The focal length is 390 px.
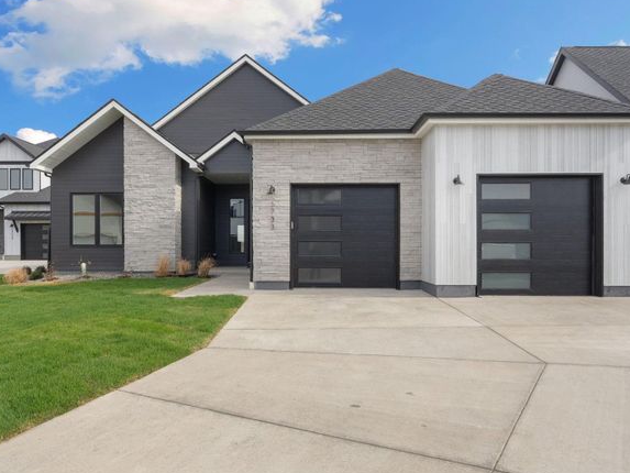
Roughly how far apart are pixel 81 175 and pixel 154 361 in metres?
11.5

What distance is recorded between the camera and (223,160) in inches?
527

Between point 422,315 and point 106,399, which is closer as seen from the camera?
point 106,399

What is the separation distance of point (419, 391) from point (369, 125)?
7449mm

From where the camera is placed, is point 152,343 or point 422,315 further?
point 422,315

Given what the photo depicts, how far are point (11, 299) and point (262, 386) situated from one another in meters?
7.66

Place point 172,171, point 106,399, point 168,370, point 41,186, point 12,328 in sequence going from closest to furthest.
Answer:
point 106,399, point 168,370, point 12,328, point 172,171, point 41,186

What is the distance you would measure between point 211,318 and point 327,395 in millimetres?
3385

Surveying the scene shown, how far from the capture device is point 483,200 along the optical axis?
8.72 metres

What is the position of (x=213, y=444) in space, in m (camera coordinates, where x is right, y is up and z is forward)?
(-0.67, -1.38, 2.54)

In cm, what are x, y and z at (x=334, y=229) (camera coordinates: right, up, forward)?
(48, 17, 985)

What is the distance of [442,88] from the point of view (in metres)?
11.7

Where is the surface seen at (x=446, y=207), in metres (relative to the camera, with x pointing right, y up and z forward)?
(2.84, 0.62, 8.54)

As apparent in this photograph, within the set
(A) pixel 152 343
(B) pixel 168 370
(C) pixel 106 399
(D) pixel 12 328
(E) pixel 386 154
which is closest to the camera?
(C) pixel 106 399

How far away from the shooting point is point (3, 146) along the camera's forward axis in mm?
24362

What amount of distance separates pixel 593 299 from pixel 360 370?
22.2ft

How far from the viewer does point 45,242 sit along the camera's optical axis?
22.3 m

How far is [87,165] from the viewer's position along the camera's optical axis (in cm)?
1322

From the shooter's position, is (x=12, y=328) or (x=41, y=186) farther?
(x=41, y=186)

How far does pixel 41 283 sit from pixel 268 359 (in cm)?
1036

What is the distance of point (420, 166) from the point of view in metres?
9.70

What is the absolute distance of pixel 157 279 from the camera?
460 inches

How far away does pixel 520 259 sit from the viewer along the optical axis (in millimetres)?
8727
